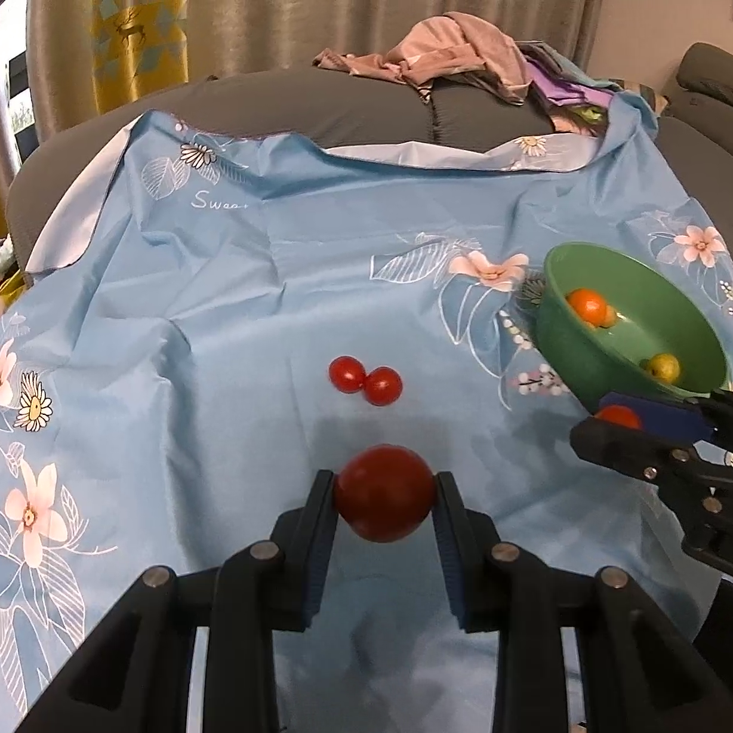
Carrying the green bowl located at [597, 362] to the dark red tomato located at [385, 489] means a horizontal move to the left in the frame.
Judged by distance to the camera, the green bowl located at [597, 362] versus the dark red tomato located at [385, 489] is farther.
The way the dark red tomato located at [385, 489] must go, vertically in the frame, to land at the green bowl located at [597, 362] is up.
